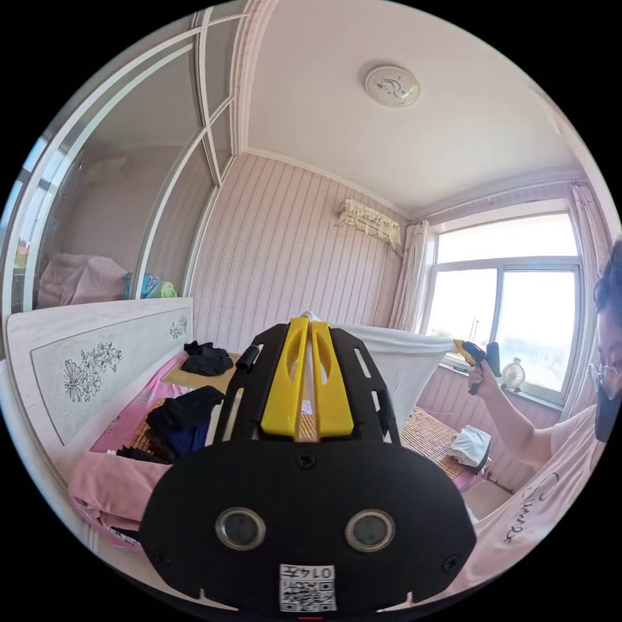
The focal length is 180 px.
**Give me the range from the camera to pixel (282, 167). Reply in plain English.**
1.95 m, roughly.

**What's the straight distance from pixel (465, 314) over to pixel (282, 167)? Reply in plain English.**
The distance is about 3.20 m.

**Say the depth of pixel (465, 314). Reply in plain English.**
Somewhere near 1.98 m.

